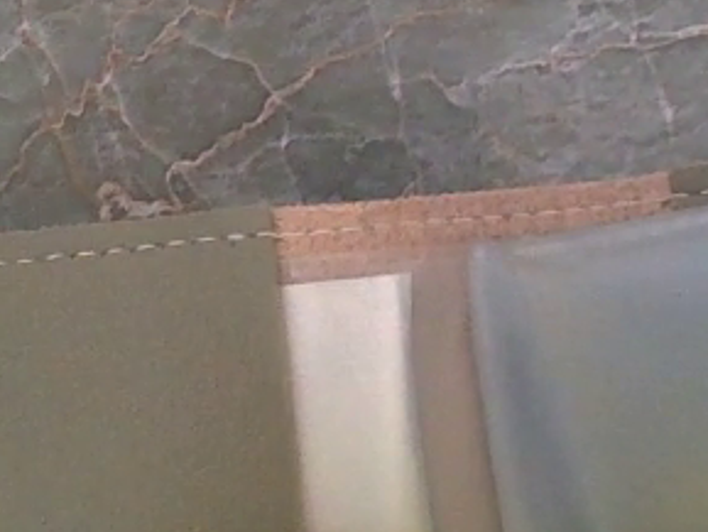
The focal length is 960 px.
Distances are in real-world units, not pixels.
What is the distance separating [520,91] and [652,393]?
0.116ft

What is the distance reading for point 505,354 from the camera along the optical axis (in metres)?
0.098

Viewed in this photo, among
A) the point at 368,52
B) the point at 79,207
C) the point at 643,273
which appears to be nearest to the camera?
the point at 643,273

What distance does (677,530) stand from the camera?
8.8 centimetres

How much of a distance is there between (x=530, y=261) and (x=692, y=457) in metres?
0.025

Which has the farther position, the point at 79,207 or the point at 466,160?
the point at 79,207

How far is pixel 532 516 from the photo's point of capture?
0.097 metres

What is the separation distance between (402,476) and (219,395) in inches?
0.94

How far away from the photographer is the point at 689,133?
9.3cm

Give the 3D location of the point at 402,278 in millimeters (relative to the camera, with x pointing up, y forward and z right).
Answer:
(-1, 108, 6)

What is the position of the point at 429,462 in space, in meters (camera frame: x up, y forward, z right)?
(-0.021, 0.104, 0.008)

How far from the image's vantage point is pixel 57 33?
138mm

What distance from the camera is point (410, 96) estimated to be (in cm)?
10.9

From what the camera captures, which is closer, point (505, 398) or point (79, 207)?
point (505, 398)

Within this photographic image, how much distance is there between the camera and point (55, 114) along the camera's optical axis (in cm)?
13.8

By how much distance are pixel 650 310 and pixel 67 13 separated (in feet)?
0.301

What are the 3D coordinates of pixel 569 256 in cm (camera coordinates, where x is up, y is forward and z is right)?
(0.1, 9.5, 2.2)

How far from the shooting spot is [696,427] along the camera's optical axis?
87 millimetres

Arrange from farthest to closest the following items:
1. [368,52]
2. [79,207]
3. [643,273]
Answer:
[79,207]
[368,52]
[643,273]

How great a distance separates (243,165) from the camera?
0.122 meters

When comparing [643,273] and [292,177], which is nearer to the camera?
[643,273]

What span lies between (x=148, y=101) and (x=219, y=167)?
0.015m
